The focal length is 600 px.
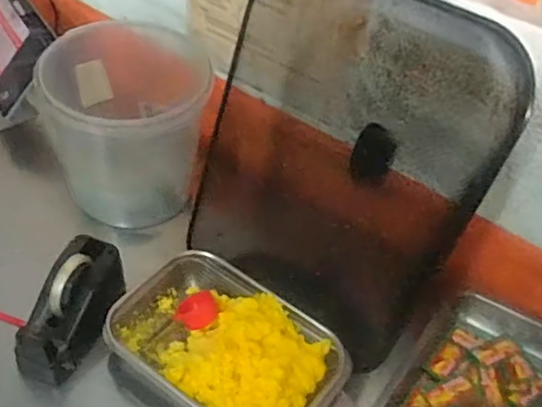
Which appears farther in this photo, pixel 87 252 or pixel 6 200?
pixel 6 200

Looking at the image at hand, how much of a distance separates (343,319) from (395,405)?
0.17m

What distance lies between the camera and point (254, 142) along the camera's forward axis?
97.7 centimetres

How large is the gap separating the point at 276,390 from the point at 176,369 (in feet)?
0.43

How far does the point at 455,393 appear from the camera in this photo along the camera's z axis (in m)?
0.83

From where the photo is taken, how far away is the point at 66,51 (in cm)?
93.6

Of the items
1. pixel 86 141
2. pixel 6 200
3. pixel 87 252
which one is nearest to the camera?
pixel 87 252

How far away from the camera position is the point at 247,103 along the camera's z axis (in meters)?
0.97

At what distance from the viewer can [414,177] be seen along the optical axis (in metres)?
0.88

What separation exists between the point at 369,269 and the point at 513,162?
248mm

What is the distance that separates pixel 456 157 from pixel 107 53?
55.5 cm

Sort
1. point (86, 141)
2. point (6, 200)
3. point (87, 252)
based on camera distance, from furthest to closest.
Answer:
1. point (6, 200)
2. point (86, 141)
3. point (87, 252)

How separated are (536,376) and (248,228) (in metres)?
0.47

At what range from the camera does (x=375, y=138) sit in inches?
35.35

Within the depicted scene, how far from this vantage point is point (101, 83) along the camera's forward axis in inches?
39.48

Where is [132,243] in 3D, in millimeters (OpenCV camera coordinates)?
(-238, 71, 1001)

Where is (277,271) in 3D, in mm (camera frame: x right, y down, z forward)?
(6, 114, 977)

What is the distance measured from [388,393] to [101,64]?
2.220ft

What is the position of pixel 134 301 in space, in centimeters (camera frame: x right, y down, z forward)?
(-19.2, 13.7, 81.0)

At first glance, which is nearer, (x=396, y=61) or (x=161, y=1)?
(x=396, y=61)

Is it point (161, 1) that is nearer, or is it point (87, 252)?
point (87, 252)

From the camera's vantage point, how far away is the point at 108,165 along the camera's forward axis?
0.92 meters

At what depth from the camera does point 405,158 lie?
88.0 centimetres
